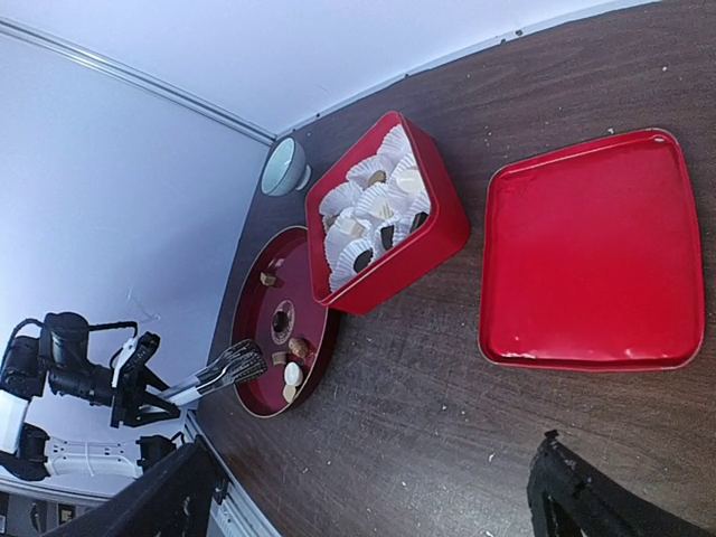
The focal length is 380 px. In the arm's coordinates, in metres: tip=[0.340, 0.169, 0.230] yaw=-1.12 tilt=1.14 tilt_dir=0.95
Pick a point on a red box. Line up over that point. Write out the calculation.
Red box: pixel (441, 237)
Going straight down, the gripper lands at: (589, 439)
Error right in the image ≈ -0.085 m
Error up in the image ≈ 0.194 m
Image right, in the arm's axes = (cos(yaw), sin(yaw)) = (cos(-1.12), sin(-1.12)) = (0.436, -0.900)
Image up, in the arm's axes = (-sin(yaw), cos(yaw)) = (0.900, 0.436)
Move = error right × image right + error up × image up = -0.085 × (0.436, -0.900) + 0.194 × (0.900, 0.436) = (0.138, 0.161) m
Target = tip + move = (0.340, 0.169) + (0.138, 0.161) = (0.478, 0.330) m
Distance to move = √(0.138² + 0.161²) = 0.212 m
Lined up to begin with (within 0.02 m)? 0.212 ≥ 0.02, so no
